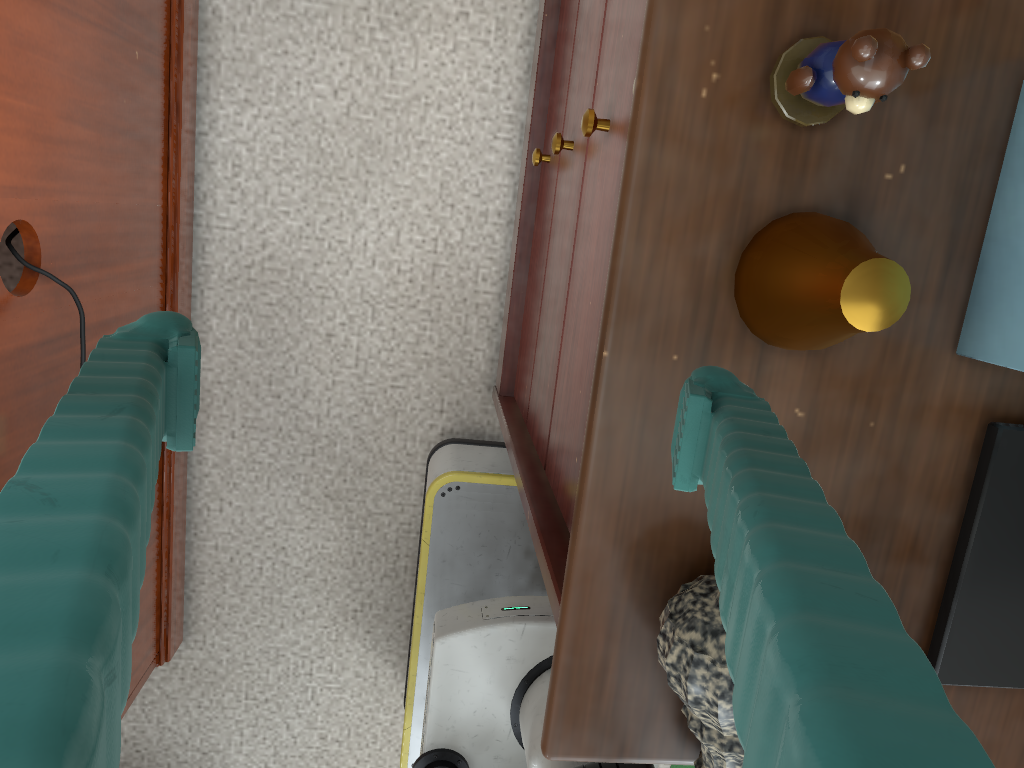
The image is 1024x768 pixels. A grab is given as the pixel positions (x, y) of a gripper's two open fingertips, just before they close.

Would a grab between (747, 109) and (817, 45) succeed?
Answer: No

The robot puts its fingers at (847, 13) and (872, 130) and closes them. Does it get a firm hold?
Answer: Yes

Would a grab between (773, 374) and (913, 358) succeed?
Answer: No

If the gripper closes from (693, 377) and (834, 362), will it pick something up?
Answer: No

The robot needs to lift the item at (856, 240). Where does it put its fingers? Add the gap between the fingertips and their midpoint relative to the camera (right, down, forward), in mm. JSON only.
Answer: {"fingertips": [[835, 360], [855, 216]], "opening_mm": 82, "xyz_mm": [191, -54, 417]}

